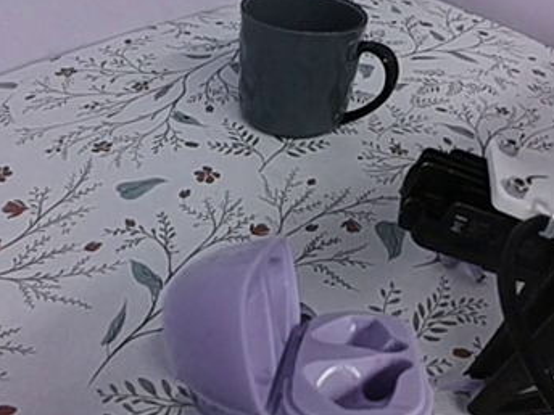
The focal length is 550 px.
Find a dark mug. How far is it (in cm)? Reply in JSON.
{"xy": [301, 45], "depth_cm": 34.5}
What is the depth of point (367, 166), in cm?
38.4
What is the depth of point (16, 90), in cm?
39.4
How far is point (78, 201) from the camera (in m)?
0.307
